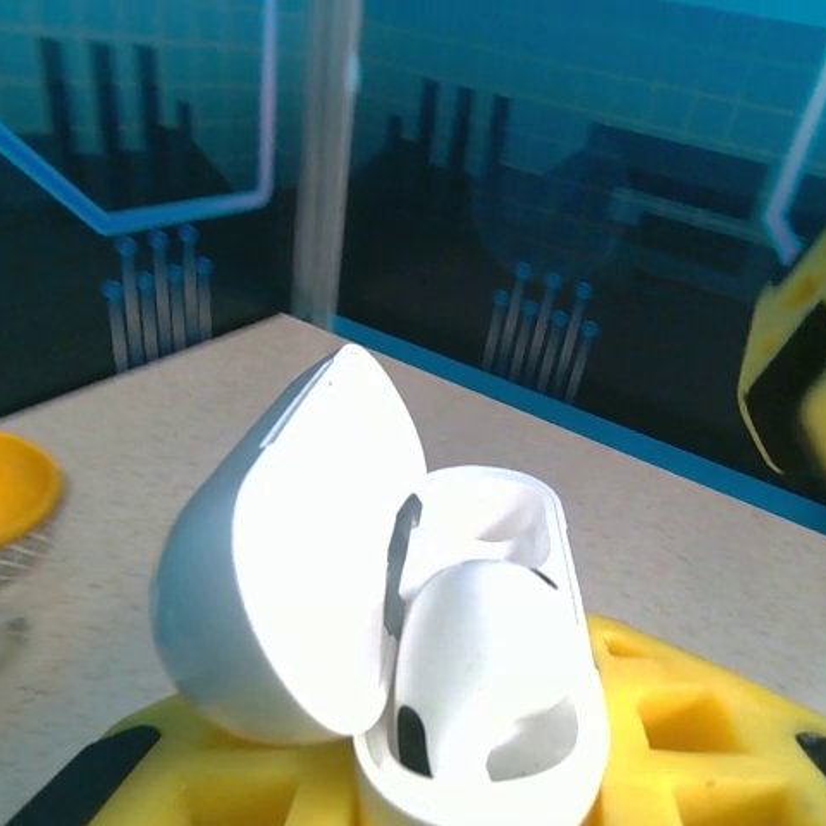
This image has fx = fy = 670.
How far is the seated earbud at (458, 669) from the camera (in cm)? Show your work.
Physical size ≈ 1.5 cm
Edge pixels: (395, 665), (576, 677)
Size in pixels = √((576 - 395)² + (677 - 665)²) = 181 px
Distance = focal length · physical size / size in pixels = 670 · 1.5 / 181 = 5.6 cm
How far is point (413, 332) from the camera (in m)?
0.853
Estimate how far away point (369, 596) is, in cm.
6.3
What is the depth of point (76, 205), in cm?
56.9
